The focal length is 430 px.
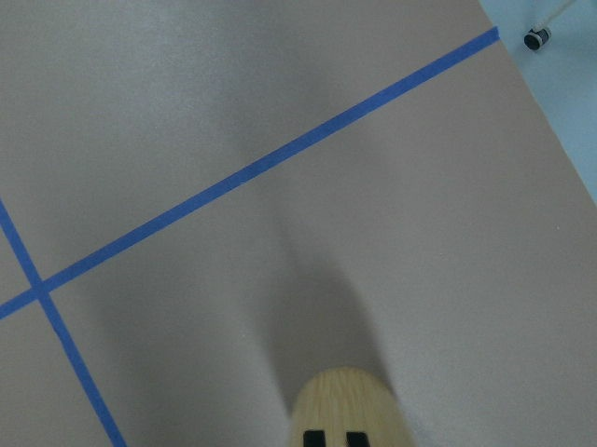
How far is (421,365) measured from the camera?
32.3 centimetres

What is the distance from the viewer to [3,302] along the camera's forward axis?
0.345m

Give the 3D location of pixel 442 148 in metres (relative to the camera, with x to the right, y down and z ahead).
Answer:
(0.107, -0.055, 0.322)

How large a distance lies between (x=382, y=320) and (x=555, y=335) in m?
0.126

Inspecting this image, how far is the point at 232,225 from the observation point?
13.11 inches

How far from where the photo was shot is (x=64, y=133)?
0.342m

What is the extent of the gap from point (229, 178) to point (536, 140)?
0.231 meters

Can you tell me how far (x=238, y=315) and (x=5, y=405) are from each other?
0.205 m

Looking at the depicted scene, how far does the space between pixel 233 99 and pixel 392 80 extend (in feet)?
0.399

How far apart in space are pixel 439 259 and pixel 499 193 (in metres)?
0.066

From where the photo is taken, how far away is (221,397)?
33.3 centimetres

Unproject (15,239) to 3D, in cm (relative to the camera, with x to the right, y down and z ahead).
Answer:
(-22.7, 1.4, 34.4)

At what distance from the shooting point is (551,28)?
3.808 ft

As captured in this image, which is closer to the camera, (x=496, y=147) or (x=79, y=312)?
(x=496, y=147)

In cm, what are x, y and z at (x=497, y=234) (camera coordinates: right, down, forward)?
(14.7, 0.9, 32.0)

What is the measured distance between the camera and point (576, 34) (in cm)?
115.6

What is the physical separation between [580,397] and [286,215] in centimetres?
25.5

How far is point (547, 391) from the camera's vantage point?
0.317 meters

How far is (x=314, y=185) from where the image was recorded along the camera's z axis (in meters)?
0.329
